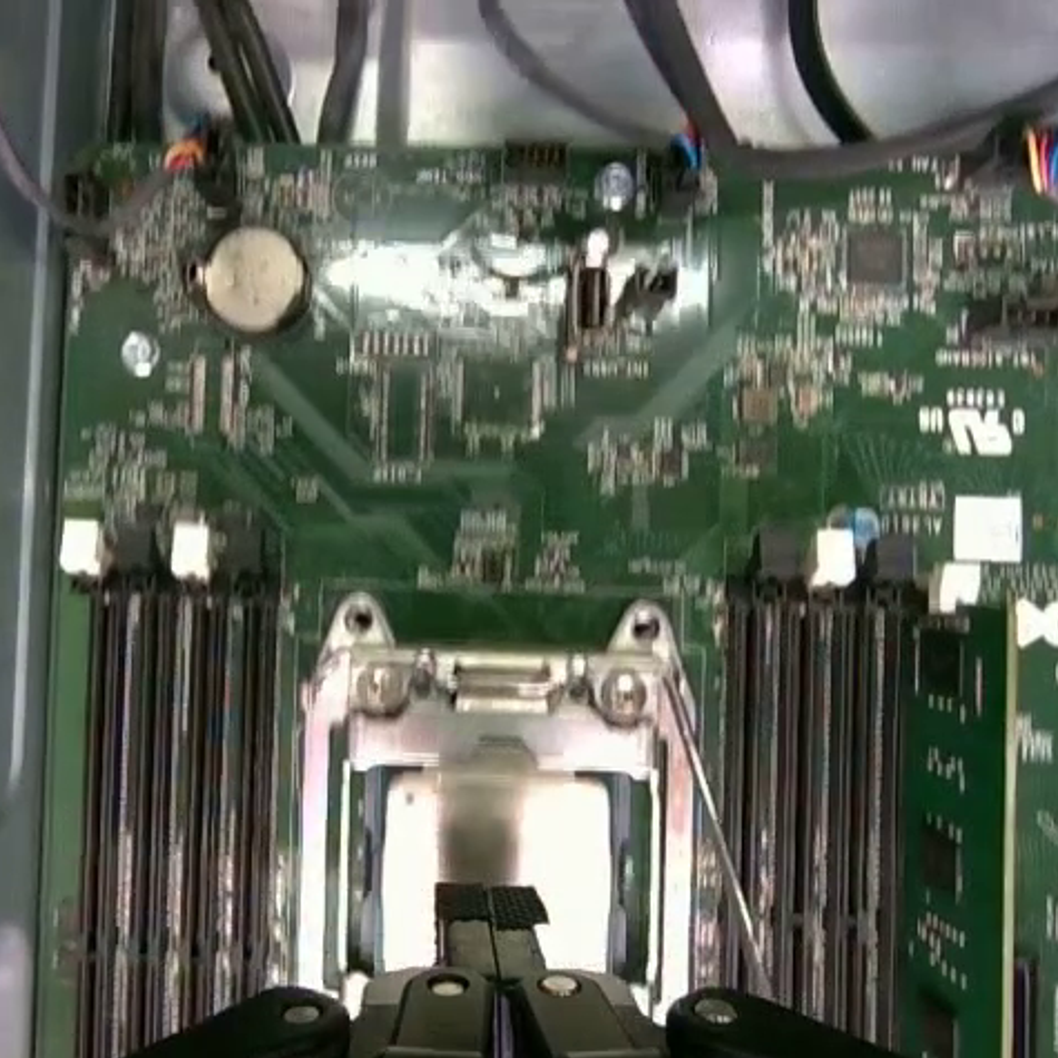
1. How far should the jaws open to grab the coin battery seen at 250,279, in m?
I'd put it at 0.020 meters.
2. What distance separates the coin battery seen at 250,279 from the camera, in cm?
Looks like 17.2 centimeters.
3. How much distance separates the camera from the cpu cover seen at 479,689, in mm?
It's about 168 millimeters away.
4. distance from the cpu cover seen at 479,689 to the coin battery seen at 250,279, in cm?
Looks like 9.1 centimeters.
